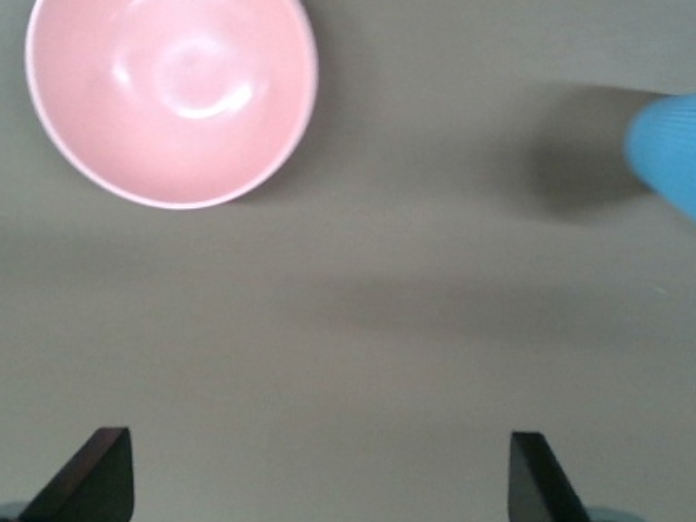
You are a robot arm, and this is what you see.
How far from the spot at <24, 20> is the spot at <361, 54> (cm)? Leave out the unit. 18.5
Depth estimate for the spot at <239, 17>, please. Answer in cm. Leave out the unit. 33.2
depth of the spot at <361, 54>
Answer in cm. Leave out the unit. 36.0
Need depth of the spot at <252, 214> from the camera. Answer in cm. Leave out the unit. 38.7
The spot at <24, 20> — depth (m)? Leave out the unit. 0.347
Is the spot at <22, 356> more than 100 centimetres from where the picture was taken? no
